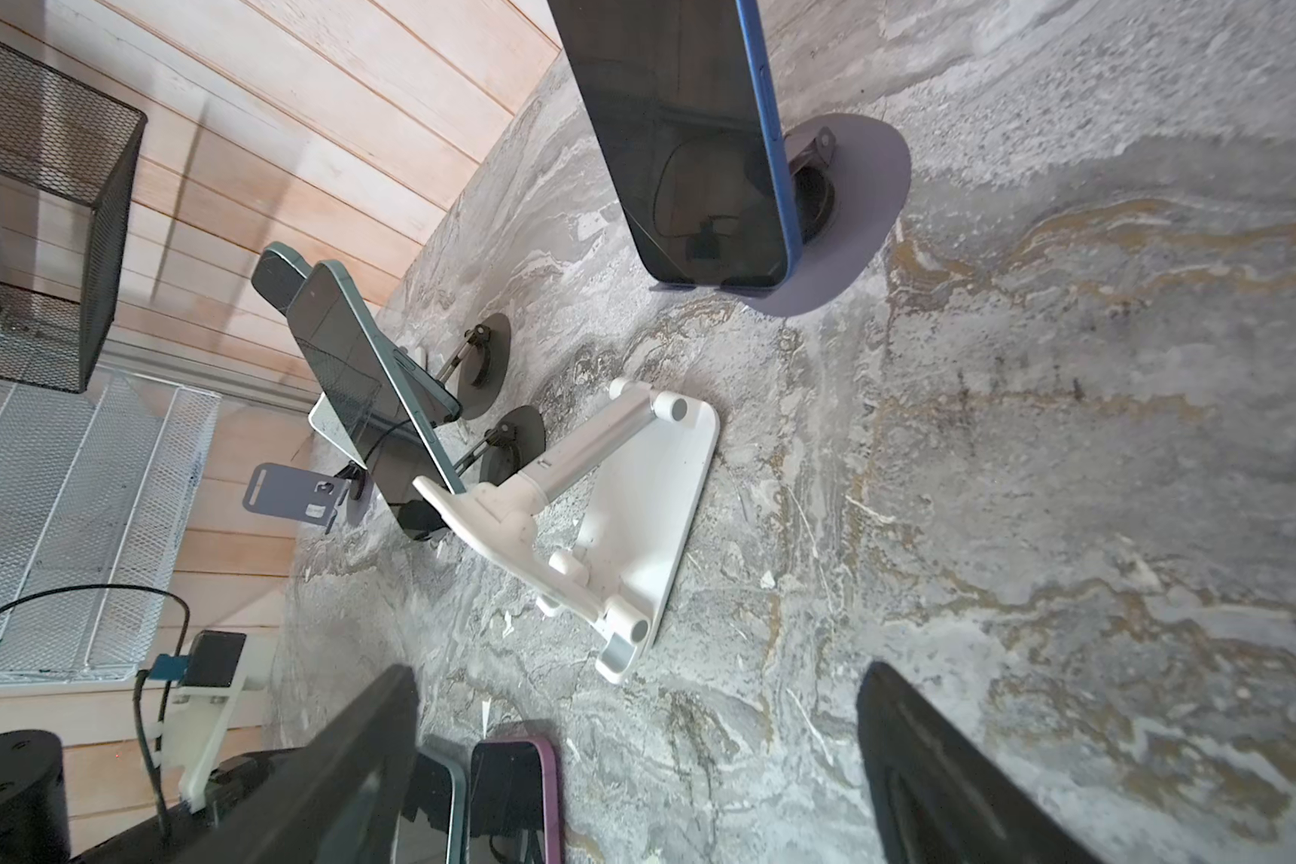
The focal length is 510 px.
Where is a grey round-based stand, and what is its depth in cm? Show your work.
Position in the image: (868, 172)
Edges: (801, 313), (861, 116)
Span in pixels = √((861 - 801)² + (313 - 116)²) = 206 px
Physical span ≈ 8.0 cm
Distance from the camera = focal length × physical span / span in pixels = 510 × 8.0 / 206 = 19.8 cm
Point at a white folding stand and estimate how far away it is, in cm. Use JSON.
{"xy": [492, 520], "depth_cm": 18.1}
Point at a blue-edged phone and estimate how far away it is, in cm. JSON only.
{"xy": [657, 24], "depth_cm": 13.9}
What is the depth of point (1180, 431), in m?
0.12
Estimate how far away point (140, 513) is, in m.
0.61
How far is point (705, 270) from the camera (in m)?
0.18
